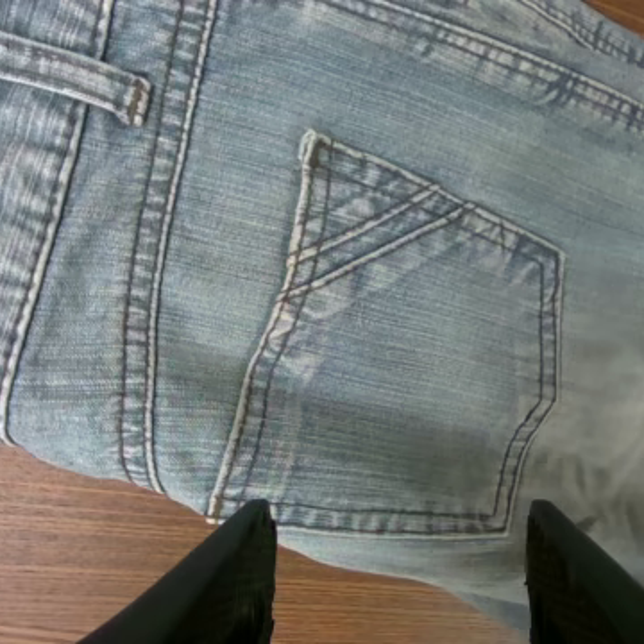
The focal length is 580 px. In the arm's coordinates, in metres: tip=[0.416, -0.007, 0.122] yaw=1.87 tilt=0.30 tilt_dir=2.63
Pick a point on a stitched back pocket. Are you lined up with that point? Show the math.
Stitched back pocket: pixel (398, 392)
Where the gripper would land: (330, 331)
Gap right in the picture ≈ 0.026 m
Gap up in the picture ≈ -0.026 m
Picture right, in the arm's axes = (cos(yaw), sin(yaw)) = (cos(1.87), sin(1.87)) = (-0.295, 0.956)
Picture up, in the arm's axes = (-sin(yaw), cos(yaw)) = (-0.956, -0.295)
Move = gap right * picture right + gap up * picture up = 0.026 * (-0.295, 0.956) + (-0.026) * (-0.956, -0.295) = (0.017, 0.033) m
New position = tip + move = (0.416, -0.007) + (0.017, 0.033) = (0.433, 0.026) m
Distance to move = sqrt(0.017^2 + 0.033^2) = 0.037 m
Lined up (within 0.02 m)? 0.037 >= 0.02, so no
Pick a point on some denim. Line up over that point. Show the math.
Denim: pixel (374, 262)
Where the gripper would land: (330, 331)
Gap right in the picture ≈ 0.017 m
Gap up in the picture ≈ 0.024 m
Picture right, in the arm's axes = (cos(yaw), sin(yaw)) = (cos(1.87), sin(1.87)) = (-0.295, 0.956)
Picture up, in the arm's axes = (-sin(yaw), cos(yaw)) = (-0.956, -0.295)
Move = gap right * picture right + gap up * picture up = 0.017 * (-0.295, 0.956) + 0.024 * (-0.956, -0.295) = (-0.028, 0.009) m
New position = tip + move = (0.416, -0.007) + (-0.028, 0.009) = (0.388, 0.002) m
Distance to move = sqrt((-0.028)^2 + 0.009^2) = 0.029 m
Lined up already (within 0.02 m)? 0.029 >= 0.02, so no
